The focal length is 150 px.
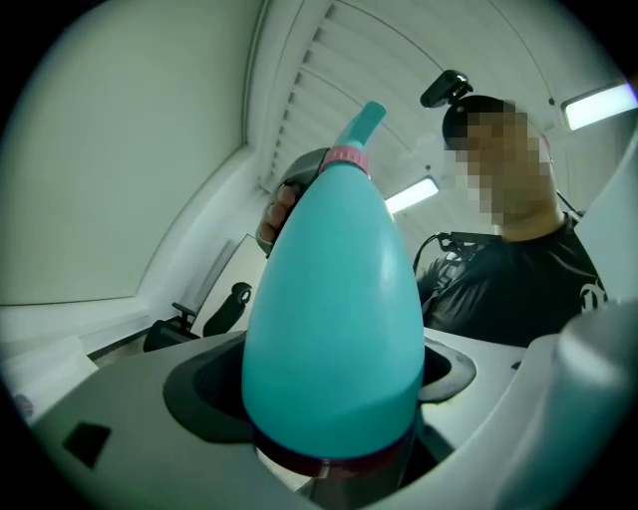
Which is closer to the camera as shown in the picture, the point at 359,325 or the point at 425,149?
the point at 359,325

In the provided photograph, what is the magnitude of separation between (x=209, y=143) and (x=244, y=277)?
1.704m

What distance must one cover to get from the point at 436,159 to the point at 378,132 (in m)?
0.664

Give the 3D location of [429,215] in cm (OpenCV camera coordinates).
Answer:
(146.4, -56.3, 183.4)

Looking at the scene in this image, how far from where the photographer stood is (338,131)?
1420 millimetres

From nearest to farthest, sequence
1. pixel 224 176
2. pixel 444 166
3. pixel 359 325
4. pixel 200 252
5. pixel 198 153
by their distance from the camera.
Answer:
1. pixel 359 325
2. pixel 198 153
3. pixel 444 166
4. pixel 224 176
5. pixel 200 252

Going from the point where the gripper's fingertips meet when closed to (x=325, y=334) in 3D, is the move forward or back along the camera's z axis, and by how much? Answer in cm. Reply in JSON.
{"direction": "back", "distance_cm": 5.5}

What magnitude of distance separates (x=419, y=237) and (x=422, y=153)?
1428 mm

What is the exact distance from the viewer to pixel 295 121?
4.756 feet

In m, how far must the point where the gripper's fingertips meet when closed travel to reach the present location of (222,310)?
1.503

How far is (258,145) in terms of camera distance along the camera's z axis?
1.615 m

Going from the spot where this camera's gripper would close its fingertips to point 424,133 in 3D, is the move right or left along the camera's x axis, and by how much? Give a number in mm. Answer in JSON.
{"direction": "right", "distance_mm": 938}

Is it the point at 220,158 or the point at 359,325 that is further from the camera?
the point at 220,158

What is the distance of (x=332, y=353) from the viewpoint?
0.053 meters

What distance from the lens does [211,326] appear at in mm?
1131

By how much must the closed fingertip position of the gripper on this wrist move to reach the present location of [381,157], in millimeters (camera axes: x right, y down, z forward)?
(645, -1182, 1390)

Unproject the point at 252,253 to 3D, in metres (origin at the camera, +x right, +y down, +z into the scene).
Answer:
(-1.097, -0.033, 2.178)

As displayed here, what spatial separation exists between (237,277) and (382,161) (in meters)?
2.404

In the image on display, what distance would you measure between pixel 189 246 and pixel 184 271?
41.3 centimetres

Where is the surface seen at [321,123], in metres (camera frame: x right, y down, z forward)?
(-0.034, -1.505, 1.382)

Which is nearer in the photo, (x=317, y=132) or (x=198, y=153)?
(x=198, y=153)

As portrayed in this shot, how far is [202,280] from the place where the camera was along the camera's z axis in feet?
6.675

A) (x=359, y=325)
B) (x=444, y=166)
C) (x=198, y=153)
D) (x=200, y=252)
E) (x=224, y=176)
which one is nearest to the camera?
(x=359, y=325)

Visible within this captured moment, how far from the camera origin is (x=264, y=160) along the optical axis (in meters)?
1.997

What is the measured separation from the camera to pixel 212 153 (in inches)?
47.50

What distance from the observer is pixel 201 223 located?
1.497m

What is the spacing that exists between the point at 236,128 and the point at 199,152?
0.554 m
